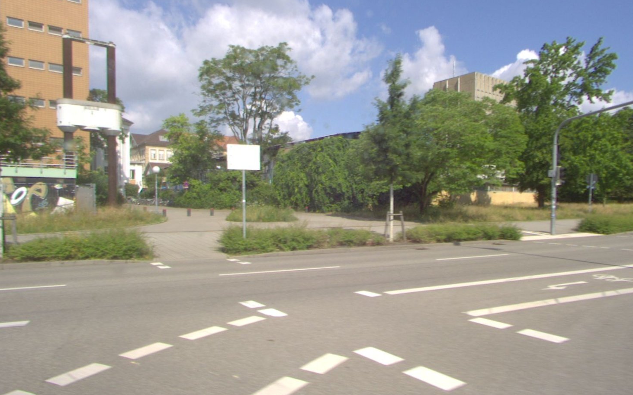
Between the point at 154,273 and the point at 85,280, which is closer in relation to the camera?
the point at 85,280

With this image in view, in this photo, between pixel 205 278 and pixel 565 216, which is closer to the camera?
pixel 205 278

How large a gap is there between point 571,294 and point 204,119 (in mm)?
49008

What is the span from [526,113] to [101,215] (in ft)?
111

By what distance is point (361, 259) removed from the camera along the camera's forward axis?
12.1 m

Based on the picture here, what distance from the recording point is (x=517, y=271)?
32.3 ft

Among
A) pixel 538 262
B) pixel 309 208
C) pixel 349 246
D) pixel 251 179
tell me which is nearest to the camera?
pixel 538 262

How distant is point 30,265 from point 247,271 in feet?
18.7

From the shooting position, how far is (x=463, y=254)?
43.5 ft

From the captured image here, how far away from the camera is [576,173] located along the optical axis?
31376 mm

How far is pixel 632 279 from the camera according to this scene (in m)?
8.62

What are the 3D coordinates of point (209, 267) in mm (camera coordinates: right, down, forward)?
(-2679, 1702, 10774)

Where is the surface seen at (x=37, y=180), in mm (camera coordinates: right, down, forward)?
(-13216, -752, 20678)

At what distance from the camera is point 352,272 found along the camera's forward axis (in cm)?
972

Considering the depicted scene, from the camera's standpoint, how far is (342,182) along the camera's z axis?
33.2m

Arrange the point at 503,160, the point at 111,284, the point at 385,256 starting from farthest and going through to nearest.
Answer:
the point at 503,160
the point at 385,256
the point at 111,284

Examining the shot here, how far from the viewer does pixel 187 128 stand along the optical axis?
50.7 metres

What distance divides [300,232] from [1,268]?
26.3ft

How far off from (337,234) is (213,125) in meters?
34.6

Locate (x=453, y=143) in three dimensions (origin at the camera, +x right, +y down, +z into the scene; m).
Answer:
(7.41, -2.79, 22.68)

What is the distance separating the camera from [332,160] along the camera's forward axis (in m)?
33.6

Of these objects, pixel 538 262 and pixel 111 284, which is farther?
pixel 538 262

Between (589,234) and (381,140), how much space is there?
42.9 ft
